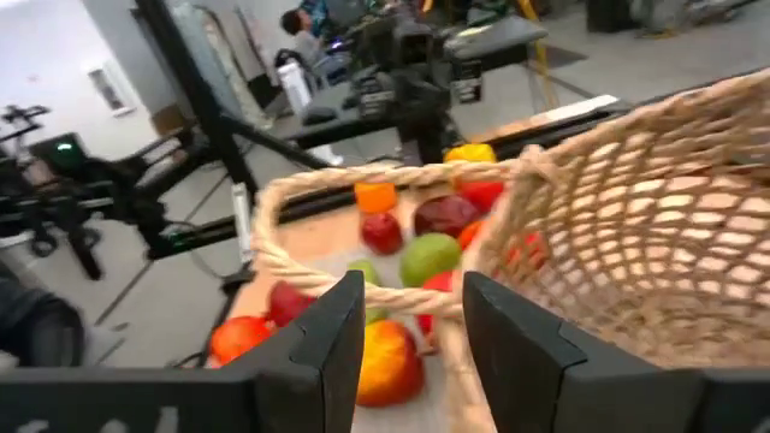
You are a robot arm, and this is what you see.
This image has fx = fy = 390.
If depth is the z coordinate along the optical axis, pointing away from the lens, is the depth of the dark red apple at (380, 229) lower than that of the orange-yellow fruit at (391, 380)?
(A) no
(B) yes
(A)
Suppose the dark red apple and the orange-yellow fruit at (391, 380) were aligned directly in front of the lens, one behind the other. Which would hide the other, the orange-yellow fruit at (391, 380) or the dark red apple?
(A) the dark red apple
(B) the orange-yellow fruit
(B)
